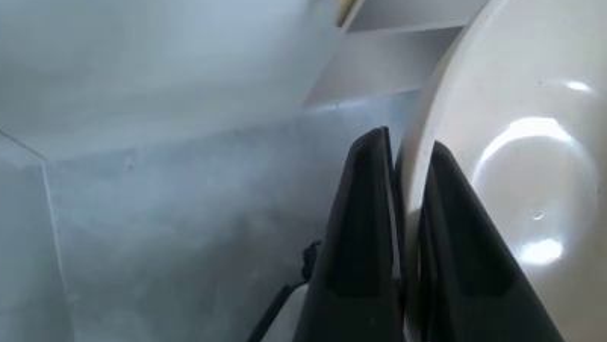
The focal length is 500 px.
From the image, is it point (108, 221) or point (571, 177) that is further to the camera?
point (108, 221)

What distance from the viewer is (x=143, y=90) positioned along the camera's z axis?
56.0 cm

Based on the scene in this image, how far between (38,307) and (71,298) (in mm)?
137

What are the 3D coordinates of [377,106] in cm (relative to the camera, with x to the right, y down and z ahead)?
(16.2, -13.9, 104.9)

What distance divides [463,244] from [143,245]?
2.979 ft

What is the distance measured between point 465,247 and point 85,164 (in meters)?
0.937

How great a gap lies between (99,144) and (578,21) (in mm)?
749

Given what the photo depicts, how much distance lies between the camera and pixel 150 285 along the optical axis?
3.028 ft

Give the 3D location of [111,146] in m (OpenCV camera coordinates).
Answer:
(-0.293, -0.038, 0.796)

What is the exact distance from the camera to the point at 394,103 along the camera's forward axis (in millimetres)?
1057

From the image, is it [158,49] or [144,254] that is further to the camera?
[144,254]

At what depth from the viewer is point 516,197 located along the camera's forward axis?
0.535 ft

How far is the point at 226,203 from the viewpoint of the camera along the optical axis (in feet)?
3.162

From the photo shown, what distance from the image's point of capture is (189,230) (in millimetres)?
946

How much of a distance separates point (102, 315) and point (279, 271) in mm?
317

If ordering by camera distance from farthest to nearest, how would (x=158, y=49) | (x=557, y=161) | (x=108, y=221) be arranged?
(x=108, y=221), (x=158, y=49), (x=557, y=161)

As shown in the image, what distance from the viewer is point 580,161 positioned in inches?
6.47

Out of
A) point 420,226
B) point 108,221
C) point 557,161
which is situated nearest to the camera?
point 420,226

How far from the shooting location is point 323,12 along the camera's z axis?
17.73 inches

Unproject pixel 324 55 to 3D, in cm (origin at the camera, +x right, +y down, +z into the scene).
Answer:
(2.6, -13.5, 57.3)

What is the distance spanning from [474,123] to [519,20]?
34 mm

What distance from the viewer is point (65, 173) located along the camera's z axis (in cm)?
91.7
